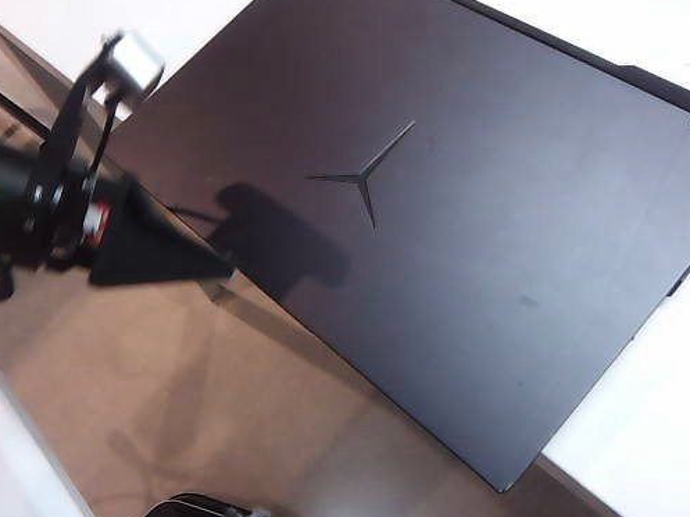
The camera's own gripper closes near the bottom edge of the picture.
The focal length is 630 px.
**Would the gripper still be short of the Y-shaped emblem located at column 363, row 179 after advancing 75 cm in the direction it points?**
No

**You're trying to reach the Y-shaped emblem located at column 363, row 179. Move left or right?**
right

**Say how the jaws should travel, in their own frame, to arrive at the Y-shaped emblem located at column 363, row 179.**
4.2 cm right, 8.0 cm down, 30.8 cm forward

